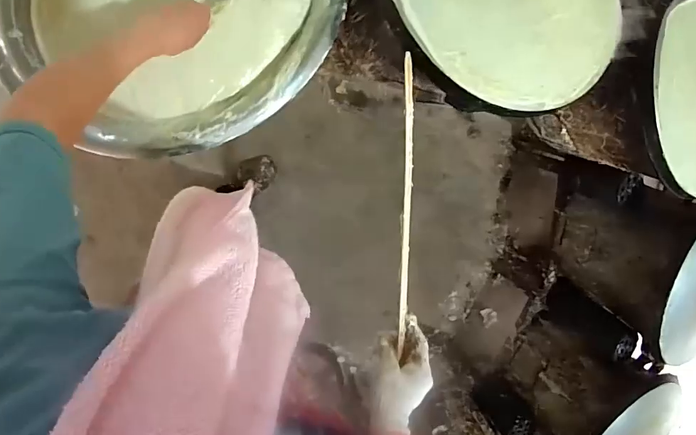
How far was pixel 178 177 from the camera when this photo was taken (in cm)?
121.2

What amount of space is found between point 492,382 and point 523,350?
15.2 centimetres

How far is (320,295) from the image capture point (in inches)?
56.64

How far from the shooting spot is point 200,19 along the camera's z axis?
19.01 inches

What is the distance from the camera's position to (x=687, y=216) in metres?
0.69

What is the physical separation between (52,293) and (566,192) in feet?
3.99

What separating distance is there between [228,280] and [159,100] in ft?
1.49

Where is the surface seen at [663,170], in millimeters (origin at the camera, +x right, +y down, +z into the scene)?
(575, -85, 639)

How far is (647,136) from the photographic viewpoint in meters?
0.61

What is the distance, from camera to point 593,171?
99.6 centimetres

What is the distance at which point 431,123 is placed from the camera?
131.2 centimetres

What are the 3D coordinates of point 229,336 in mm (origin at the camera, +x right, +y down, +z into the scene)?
(-67, 68, 237)

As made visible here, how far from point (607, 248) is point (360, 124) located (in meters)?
0.78

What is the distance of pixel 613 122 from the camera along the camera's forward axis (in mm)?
723

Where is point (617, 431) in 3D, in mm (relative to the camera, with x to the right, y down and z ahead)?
(659, 502, 808)

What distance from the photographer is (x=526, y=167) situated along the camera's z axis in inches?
58.81
